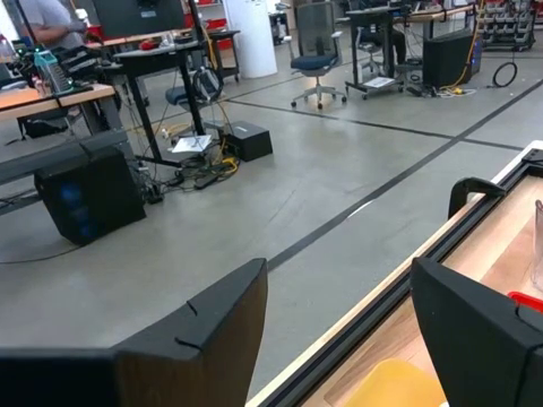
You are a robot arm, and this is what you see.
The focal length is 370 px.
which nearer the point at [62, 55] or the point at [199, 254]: the point at [199, 254]
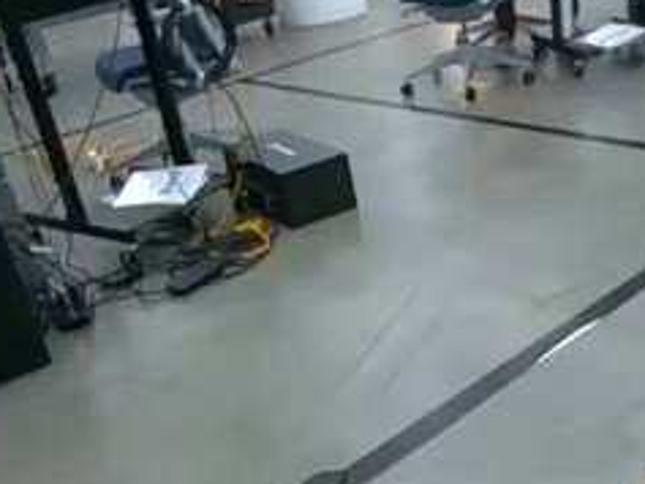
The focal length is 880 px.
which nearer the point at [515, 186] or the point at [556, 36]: the point at [515, 186]
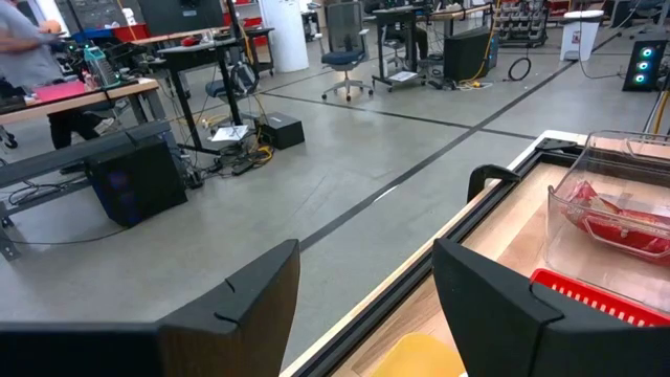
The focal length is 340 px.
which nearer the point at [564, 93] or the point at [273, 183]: the point at [273, 183]
